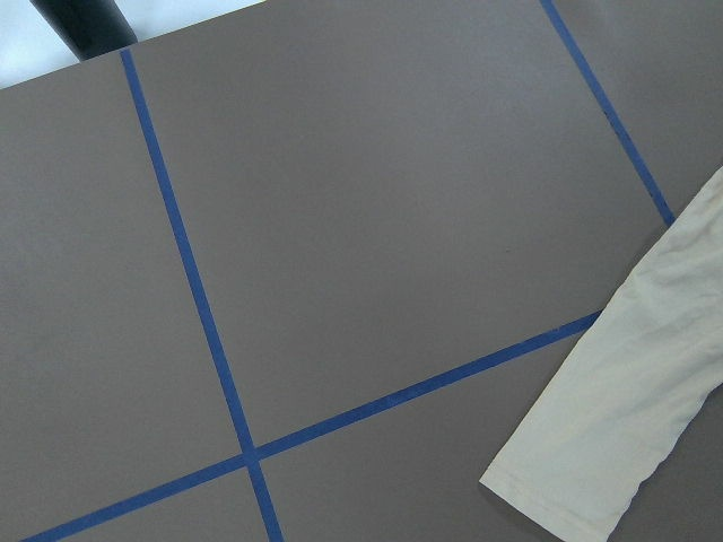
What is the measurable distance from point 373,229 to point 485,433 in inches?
7.40

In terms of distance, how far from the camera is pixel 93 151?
47.1 cm

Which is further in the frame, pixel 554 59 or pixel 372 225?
pixel 554 59

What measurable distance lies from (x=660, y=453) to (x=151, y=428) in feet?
1.29

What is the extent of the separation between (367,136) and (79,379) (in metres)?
0.32

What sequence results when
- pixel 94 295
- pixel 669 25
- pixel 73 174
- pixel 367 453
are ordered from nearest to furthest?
pixel 367 453 → pixel 94 295 → pixel 73 174 → pixel 669 25

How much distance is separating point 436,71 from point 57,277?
1.250 ft

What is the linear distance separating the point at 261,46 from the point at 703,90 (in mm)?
413

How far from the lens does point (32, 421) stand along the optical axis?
0.41 meters

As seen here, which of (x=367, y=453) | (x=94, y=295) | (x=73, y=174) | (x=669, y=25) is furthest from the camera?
(x=669, y=25)

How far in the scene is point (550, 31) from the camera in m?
0.50

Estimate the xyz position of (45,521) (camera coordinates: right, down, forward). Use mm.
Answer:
(-239, 187, 394)

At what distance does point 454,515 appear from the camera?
39.4 cm

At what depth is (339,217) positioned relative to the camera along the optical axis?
453 millimetres

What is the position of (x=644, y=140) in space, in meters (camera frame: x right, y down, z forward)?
(0.253, -0.120, 0.471)

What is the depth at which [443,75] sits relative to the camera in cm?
48.8

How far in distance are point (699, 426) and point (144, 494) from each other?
17.04 inches

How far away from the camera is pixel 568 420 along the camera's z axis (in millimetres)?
406

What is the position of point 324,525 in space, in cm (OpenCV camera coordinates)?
(-2.8, 18.8, 39.3)

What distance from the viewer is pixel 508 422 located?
411 mm

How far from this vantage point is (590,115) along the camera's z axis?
47.7 centimetres

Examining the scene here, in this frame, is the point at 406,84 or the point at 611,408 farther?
the point at 406,84

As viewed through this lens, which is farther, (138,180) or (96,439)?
(138,180)
